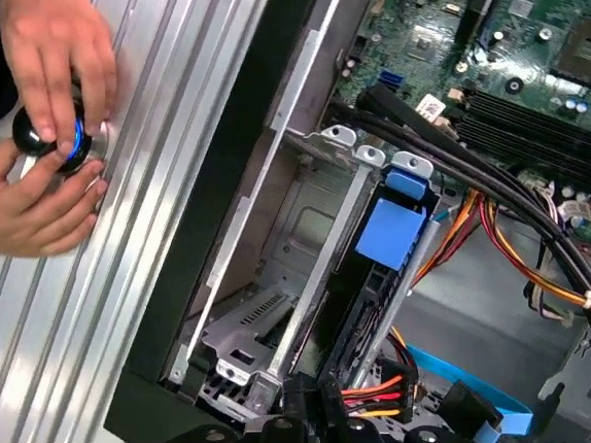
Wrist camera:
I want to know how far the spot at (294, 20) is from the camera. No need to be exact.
roughly 0.17 metres
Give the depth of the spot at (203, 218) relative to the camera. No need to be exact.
roughly 0.18 metres
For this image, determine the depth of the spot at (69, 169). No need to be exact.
roughly 0.37 metres
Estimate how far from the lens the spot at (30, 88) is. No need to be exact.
roughly 0.32 metres
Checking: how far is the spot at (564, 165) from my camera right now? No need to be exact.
roughly 0.28 metres
